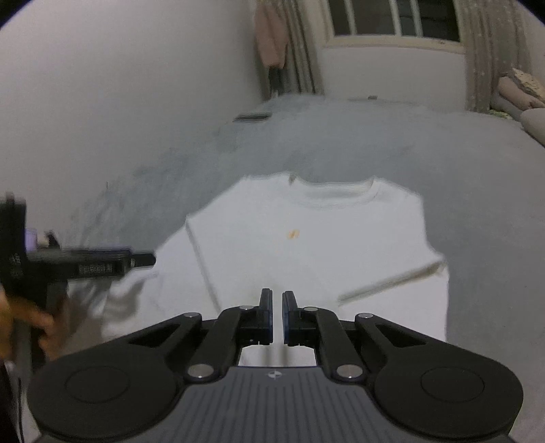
Q1. Who's closer to the camera, the surface at <139, 131> or the white sweatshirt located at <316, 245>?
A1. white sweatshirt located at <316, 245>

Q2. From this vantage point, how far off is the surface at <340, 216> (centimeters)? Roughly is fine. Digits only.
A2. 32

Q3. Please report the distance between the lens and the surface at <347, 307>. Report lengths in centimeters. Roughly is fine. Digits only.
A3. 21

Q4. Estimate the distance between the camera and the surface at <433, 182>. Report lengths in centimeters. Roughly is fine. Digits only.
A4. 38

Q5. Give me the range from the camera to the surface at <144, 142>. Report lengths in centimeters. Roughly is fine. Digits only.
A5. 135

